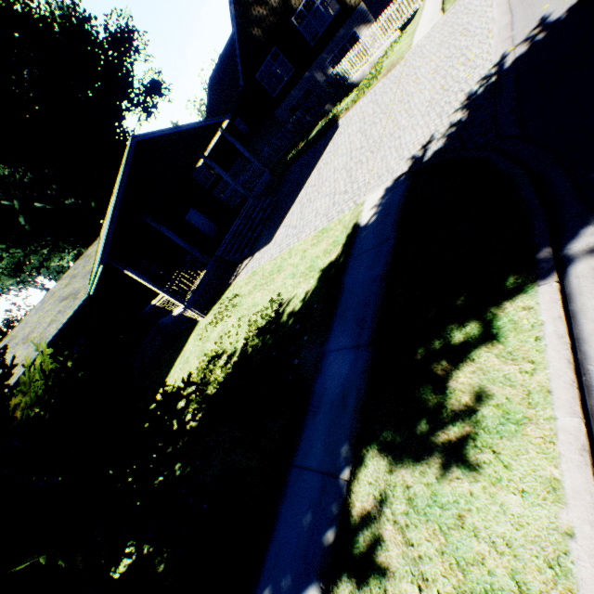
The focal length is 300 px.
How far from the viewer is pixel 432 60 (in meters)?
9.73

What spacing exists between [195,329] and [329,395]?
1056 cm

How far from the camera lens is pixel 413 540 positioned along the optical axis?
8.50 ft

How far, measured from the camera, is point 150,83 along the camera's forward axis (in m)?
33.1

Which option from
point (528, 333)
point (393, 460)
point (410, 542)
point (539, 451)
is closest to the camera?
point (539, 451)

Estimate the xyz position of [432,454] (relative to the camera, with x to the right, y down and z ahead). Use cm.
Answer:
(131, 152, 288)

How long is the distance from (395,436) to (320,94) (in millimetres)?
24996

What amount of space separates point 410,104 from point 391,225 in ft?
18.8

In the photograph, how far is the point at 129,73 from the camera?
32.0m

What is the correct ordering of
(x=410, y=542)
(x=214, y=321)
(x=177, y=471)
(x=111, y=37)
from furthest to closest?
(x=111, y=37) → (x=214, y=321) → (x=177, y=471) → (x=410, y=542)

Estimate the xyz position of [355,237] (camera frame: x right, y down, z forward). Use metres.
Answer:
(1.30, -1.35, 6.68)

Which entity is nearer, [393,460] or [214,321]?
[393,460]

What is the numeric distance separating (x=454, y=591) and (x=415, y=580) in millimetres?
318

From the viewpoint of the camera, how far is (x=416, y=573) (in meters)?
2.45

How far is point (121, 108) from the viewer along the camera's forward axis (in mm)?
31188

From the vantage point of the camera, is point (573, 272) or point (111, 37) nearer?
point (573, 272)

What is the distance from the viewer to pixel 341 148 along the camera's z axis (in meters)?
12.3

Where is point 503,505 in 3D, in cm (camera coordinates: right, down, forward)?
(159, 160, 228)

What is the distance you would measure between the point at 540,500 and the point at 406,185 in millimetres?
5621

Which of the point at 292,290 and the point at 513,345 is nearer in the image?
the point at 513,345

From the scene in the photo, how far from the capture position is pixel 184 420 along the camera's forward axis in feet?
20.6

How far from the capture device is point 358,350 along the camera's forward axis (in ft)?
14.7

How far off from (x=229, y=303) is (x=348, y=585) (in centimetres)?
983
